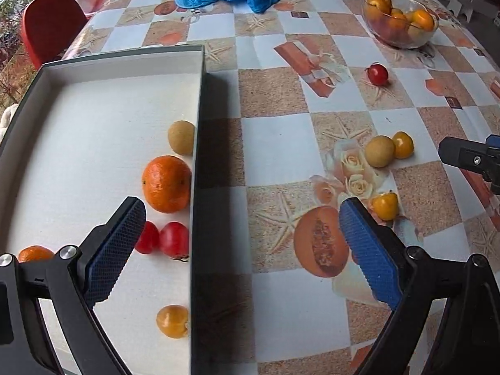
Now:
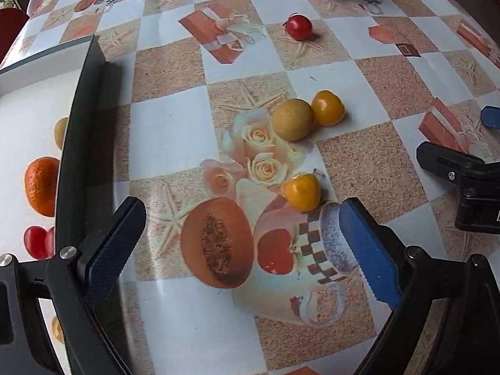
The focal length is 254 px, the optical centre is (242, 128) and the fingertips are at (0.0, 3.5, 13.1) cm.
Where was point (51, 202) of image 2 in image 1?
[182, 200]
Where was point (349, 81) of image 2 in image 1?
[413, 125]
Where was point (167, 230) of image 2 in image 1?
[282, 230]
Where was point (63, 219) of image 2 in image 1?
[194, 217]
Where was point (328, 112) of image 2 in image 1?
[403, 149]
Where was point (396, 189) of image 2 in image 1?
[442, 210]
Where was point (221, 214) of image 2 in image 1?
[326, 218]
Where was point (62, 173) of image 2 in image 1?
[196, 174]
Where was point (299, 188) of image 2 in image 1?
[387, 202]
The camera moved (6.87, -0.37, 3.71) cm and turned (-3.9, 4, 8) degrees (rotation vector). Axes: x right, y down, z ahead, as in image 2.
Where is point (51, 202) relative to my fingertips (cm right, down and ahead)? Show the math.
In image 1: (182, 200)
Lens distortion: too large to triangulate
Estimated depth ≈ 11.4 cm
Right of the camera ≈ -11.2 cm
Down from the camera ≈ 4.3 cm
From the fingertips = (right, down, depth) − fingertips = (-11.2, 4.3, 11.4) − (0.0, 3.5, 13.1) = (-11.2, 0.8, -1.7) cm
Between the fingers? no
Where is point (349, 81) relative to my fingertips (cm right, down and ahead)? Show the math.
In image 1: (413, 125)
Lens distortion: too large to triangulate
Estimated depth ≈ 18.7 cm
Right of the camera ≈ 8.5 cm
Down from the camera ≈ -3.8 cm
From the fingertips = (right, down, depth) − fingertips = (8.5, -3.8, 18.7) − (0.0, 3.5, 13.1) = (8.5, -7.3, 5.6) cm
Between the fingers? no
